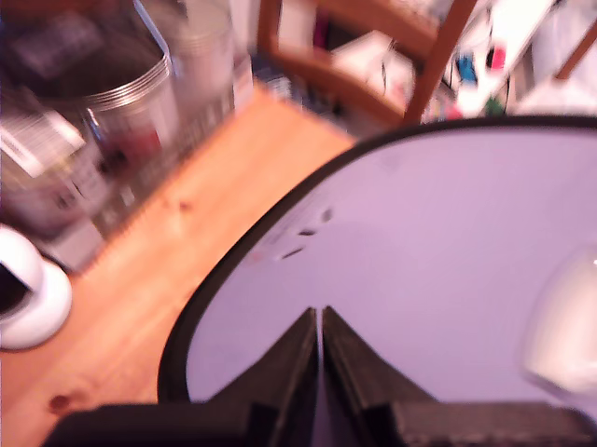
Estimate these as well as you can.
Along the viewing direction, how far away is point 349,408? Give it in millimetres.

roughly 84 mm

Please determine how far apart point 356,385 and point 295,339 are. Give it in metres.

roughly 0.026 m

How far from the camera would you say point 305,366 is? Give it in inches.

roughly 3.9 in

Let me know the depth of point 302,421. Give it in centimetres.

roughly 9.7 cm

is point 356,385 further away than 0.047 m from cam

yes

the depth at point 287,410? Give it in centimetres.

roughly 8.1 cm

